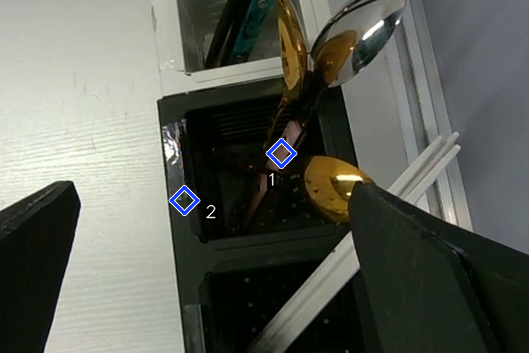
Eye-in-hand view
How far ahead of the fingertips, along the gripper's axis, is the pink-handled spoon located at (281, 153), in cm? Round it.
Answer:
~10cm.
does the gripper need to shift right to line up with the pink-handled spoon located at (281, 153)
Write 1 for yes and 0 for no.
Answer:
1
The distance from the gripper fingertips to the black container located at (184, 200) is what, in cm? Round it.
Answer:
~12cm.
